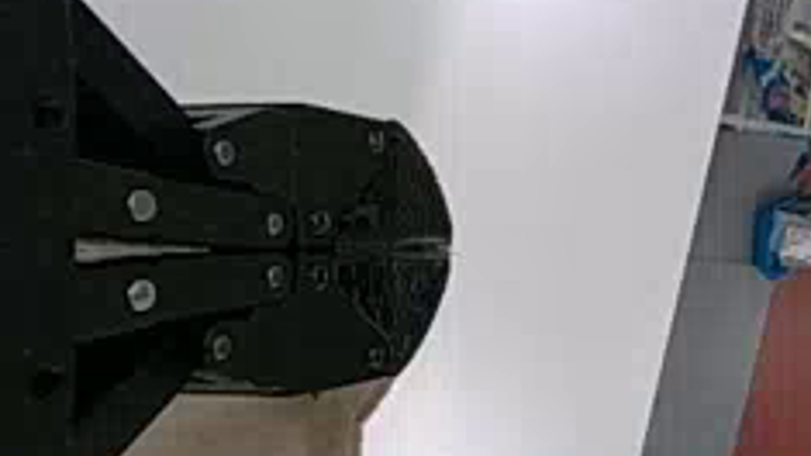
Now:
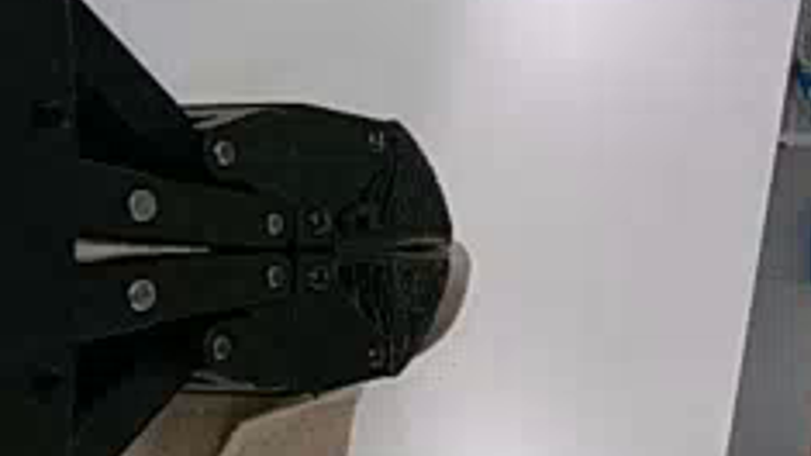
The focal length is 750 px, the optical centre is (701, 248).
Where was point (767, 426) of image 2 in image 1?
[698, 402]
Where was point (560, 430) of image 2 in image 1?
[476, 426]
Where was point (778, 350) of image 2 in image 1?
[714, 329]
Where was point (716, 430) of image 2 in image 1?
[634, 426]
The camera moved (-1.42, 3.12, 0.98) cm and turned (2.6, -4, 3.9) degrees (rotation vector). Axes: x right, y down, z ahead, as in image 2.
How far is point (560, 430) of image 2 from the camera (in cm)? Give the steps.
In image 1: (476, 426)
Lens distortion: small
Corrected for the turn = (476, 426) rotated by (-2.6, 4, -3.9) degrees = (543, 472)
Parallax in y = 472 - 430 = 42 px
Pixels from centre = 472 - 248 = 224 px
Depth = (focal length * move down - pixels from centre * move ahead) / parallax = (750 * 3.12 - 224 * 0.98) / 42 = (2340 - 219.52) / 42 = 2120.48 / 42 = 50.5 cm
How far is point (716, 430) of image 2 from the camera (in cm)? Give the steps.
In image 1: (634, 426)
Lens distortion: small
Corrected for the turn = (634, 426) rotated by (-2.6, 4, -3.9) degrees = (700, 464)
Parallax in y = 464 - 430 = 34 px
Pixels from centre = 464 - 248 = 216 px
Depth = (focal length * move down - pixels from centre * move ahead) / parallax = (750 * 3.12 - 216 * 0.98) / 34 = (2340 - 211.68) / 34 = 2128.32 / 34 = 62.6 cm
